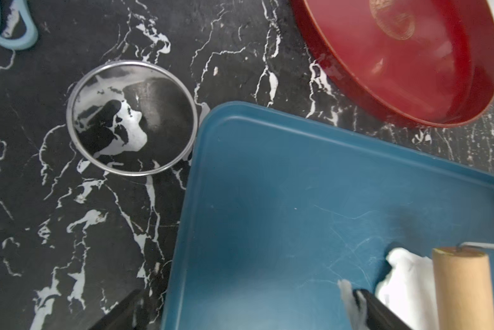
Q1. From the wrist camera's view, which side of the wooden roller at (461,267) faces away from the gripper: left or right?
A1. Right.

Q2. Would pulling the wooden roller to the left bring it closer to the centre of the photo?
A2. Yes.

